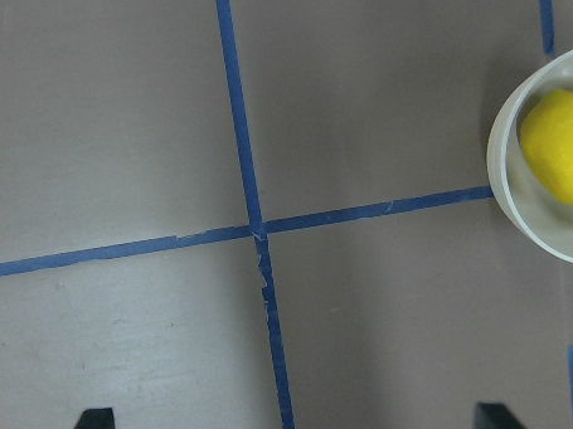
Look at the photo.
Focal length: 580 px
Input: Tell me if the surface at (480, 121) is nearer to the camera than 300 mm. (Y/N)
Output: N
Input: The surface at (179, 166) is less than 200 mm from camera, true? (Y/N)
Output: N
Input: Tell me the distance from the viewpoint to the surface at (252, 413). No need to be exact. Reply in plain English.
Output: Around 472 mm.
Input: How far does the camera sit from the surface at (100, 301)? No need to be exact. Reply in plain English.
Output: It's about 446 mm away.
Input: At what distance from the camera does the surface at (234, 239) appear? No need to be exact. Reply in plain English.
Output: I'd estimate 452 mm.
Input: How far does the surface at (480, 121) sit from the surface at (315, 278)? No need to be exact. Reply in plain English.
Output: About 177 mm apart.
